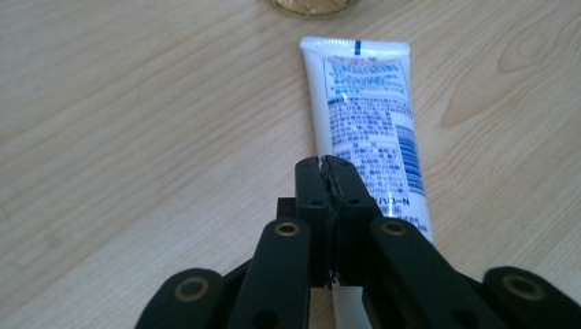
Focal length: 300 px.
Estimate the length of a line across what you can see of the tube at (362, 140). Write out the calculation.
Actual size ≈ 4.2 cm
Edge pixels: (317, 146), (414, 134)
Size in the image = sqrt((414 - 317)^2 + (146 - 134)^2) = 98 px
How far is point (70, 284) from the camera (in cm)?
12.5
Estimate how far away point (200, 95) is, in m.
0.159
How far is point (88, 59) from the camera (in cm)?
16.4
